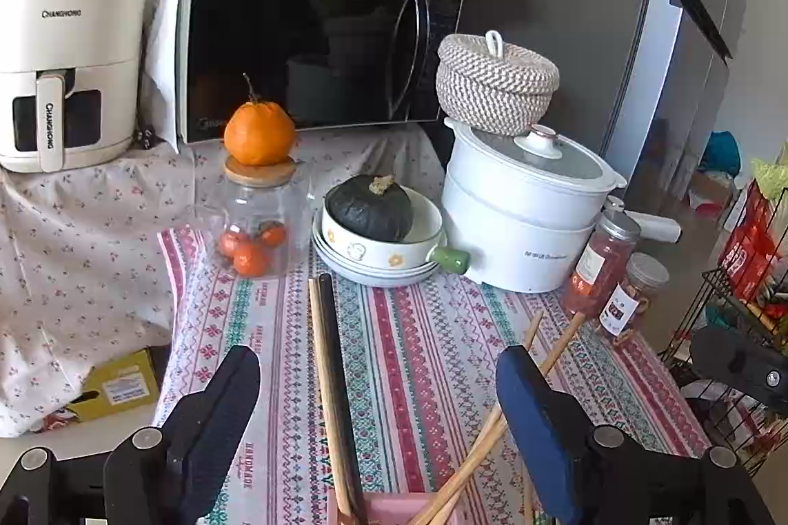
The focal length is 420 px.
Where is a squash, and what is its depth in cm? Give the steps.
Pixel: (367, 205)
Edges: (325, 205), (412, 210)
Span in pixels = √((412 - 325)² + (210 - 205)²) = 87 px
Real span ≈ 10.4 cm
Distance from the camera = focal length · real span / span in pixels = 420 · 10.4 / 87 = 50.2 cm
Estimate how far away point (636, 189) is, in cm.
71.0
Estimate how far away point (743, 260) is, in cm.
45.0
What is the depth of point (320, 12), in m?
0.510
